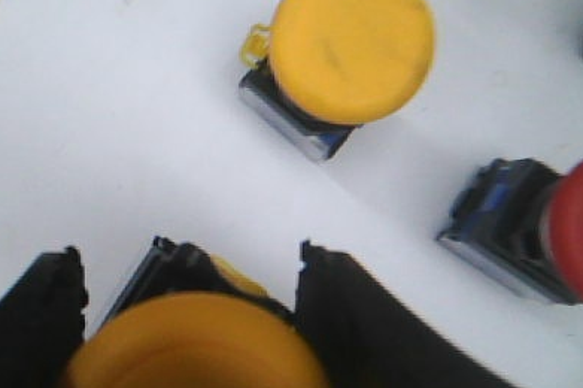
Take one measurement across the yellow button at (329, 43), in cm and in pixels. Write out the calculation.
Actual size ≈ 3.7 cm
Edges: (272, 43), (433, 43)
Apparent size = 433 - 272 = 161 px
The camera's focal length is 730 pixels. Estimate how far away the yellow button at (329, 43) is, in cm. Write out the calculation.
Distance from the camera = focal length * actual size / apparent size = 730 * 3.7 / 161 = 16.8 cm
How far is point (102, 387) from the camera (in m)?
0.096
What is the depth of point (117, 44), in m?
0.246
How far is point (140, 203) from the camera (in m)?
0.240
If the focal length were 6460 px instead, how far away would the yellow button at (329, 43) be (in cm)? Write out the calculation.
Distance from the camera = focal length * actual size / apparent size = 6460 * 3.7 / 161 = 148.5 cm
